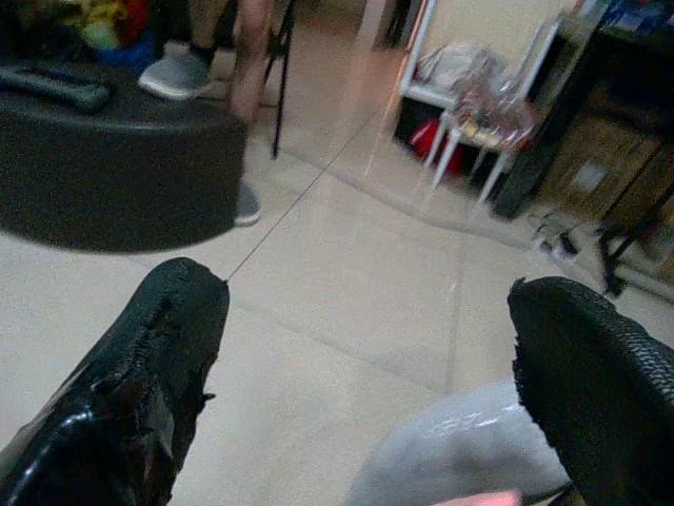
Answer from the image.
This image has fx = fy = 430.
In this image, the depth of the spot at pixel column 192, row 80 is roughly 100.4 cm.
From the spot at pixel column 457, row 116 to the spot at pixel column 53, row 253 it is 132.7 cm.
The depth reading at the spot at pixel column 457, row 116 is 155.4 cm.
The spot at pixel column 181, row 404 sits 7.3 cm from the camera.
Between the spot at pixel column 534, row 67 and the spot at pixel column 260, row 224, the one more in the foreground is the spot at pixel column 260, row 224.
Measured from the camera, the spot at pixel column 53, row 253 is 98.2 cm away.
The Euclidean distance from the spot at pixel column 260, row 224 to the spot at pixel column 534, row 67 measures 121.7 cm.
